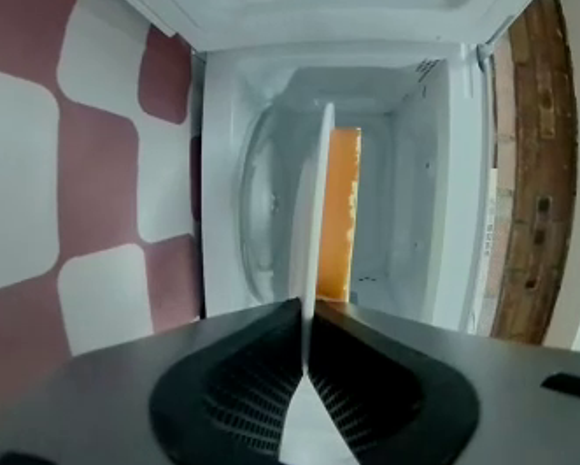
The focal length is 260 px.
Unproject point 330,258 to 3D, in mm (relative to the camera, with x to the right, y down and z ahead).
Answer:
(17, 11, 112)

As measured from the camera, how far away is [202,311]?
0.268 m

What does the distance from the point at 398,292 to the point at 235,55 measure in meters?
0.370

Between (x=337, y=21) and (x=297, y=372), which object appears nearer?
(x=297, y=372)

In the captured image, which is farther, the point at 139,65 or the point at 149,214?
the point at 149,214

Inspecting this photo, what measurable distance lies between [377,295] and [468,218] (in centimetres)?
24.0

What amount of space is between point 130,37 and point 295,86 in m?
0.210

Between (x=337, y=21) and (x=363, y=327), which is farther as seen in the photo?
(x=337, y=21)

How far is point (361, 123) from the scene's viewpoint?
15.87 inches

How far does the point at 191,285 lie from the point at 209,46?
0.692 ft

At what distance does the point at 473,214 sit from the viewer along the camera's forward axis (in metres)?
0.178

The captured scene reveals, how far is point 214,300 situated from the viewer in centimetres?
24.8

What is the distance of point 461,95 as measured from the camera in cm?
15.8

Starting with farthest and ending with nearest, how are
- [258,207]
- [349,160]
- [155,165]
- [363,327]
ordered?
1. [258,207]
2. [155,165]
3. [349,160]
4. [363,327]

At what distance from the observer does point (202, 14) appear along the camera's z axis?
0.429 feet

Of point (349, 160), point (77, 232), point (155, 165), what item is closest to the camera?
point (349, 160)

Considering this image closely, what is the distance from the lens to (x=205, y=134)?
0.683 ft

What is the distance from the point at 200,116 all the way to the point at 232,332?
210 mm

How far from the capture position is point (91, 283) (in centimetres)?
14.2

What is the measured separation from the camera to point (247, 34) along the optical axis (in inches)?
6.06

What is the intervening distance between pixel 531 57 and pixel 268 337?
75.4 centimetres

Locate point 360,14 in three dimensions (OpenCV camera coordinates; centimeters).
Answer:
(4.4, -13.5, 12.6)

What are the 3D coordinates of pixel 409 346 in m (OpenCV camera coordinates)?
(0.033, 0.034, 0.072)
